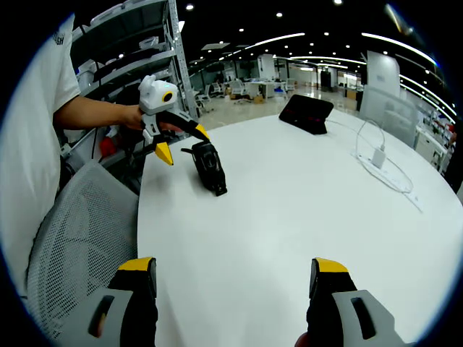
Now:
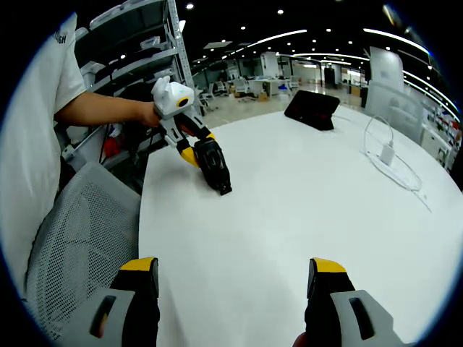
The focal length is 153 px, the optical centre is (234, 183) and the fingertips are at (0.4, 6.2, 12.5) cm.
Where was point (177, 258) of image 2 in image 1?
[173, 258]
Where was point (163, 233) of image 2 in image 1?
[162, 232]
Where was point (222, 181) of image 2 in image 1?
[218, 183]
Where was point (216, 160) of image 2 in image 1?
[213, 162]
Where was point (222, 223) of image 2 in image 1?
[218, 223]
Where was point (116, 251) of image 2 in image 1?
[115, 249]
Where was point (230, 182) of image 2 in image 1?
[226, 183]
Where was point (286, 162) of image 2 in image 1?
[280, 164]
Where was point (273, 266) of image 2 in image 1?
[269, 266]
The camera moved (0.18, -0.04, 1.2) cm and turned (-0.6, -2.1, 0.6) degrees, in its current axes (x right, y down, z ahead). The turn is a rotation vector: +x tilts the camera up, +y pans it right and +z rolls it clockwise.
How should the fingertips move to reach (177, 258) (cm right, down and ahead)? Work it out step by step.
Same point in image 1: (173, 258)
Lens distortion: too large to triangulate
Depth ≈ 18.9 cm
Right of the camera ≈ -8.1 cm
Down from the camera ≈ 10.7 cm
From the fingertips = (right, down, depth) - fingertips = (-8.1, 10.7, 18.9) - (0.4, 6.2, 12.5) = (-8.5, 4.5, 6.4) cm
Would closing now pinch that exact spot? no
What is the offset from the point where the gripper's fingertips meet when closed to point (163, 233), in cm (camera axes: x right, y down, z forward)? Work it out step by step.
Same point in image 1: (162, 232)
Lens distortion: too large to triangulate
Depth ≈ 22.6 cm
Right of the camera ≈ -11.7 cm
Down from the camera ≈ 8.4 cm
From the fingertips = (right, down, depth) - fingertips = (-11.7, 8.4, 22.6) - (0.4, 6.2, 12.5) = (-12.1, 2.2, 10.1) cm
Would closing now pinch that exact spot? no
